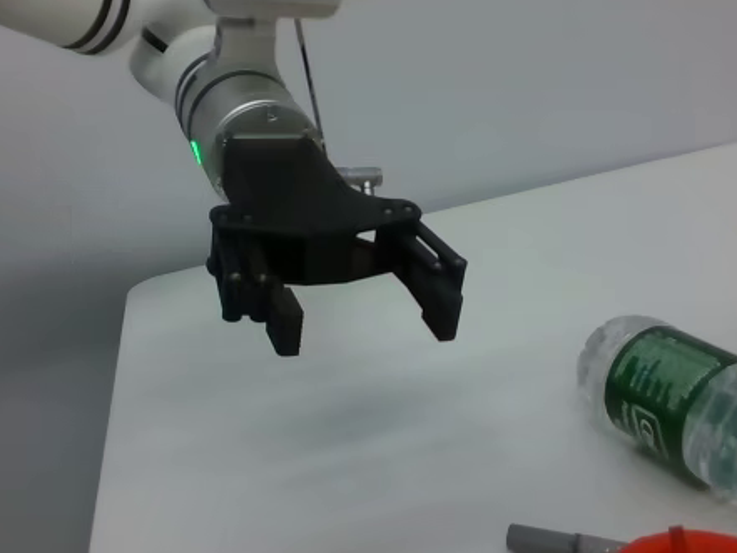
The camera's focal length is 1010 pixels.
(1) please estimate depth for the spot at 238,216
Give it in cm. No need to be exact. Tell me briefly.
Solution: The range from the camera to the spot at 238,216 is 44 cm.
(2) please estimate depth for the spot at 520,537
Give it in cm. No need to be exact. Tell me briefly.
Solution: The range from the camera to the spot at 520,537 is 46 cm.
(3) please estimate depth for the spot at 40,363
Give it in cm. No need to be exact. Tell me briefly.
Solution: The range from the camera to the spot at 40,363 is 91 cm.
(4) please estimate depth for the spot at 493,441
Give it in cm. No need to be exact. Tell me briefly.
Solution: The range from the camera to the spot at 493,441 is 55 cm.
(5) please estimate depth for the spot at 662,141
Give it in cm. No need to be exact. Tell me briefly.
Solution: The range from the camera to the spot at 662,141 is 93 cm.
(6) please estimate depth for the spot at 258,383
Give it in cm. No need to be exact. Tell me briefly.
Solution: The range from the camera to the spot at 258,383 is 66 cm.
